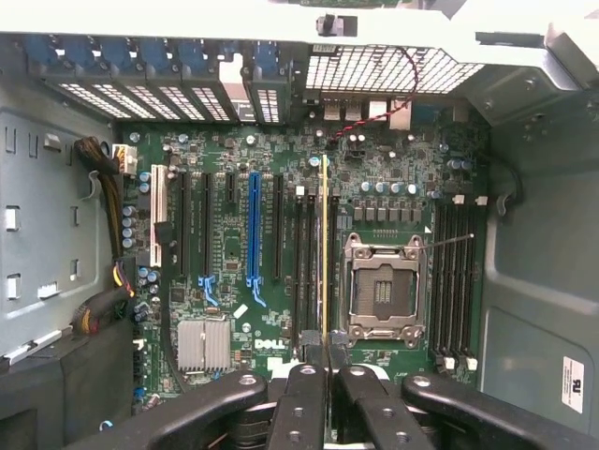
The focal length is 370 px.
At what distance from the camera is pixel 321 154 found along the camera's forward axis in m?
0.325

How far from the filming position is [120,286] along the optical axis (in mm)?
276

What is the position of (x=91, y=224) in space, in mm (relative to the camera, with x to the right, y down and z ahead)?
(-162, -4, 287)

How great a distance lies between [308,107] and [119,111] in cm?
15.1

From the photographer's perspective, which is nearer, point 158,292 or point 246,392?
point 246,392

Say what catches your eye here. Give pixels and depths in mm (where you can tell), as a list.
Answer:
- processor socket (387, 287): 330 mm
- ram (324, 244)

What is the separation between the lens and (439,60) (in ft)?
0.746

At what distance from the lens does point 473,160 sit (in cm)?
32.9

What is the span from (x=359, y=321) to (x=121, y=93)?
0.257 meters

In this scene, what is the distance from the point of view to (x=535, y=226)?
0.274m

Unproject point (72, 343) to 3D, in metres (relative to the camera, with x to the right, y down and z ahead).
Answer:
(-0.146, 0.074, 0.236)

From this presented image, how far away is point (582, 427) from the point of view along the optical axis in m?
0.222

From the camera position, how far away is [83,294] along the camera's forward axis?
0.277 metres

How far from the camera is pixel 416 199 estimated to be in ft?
1.079

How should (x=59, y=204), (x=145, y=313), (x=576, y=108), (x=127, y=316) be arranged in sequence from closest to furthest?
(x=576, y=108)
(x=59, y=204)
(x=127, y=316)
(x=145, y=313)

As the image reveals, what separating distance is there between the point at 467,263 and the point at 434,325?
0.063 metres

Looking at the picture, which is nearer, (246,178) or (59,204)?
(59,204)

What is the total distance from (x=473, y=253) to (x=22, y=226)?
33.9cm
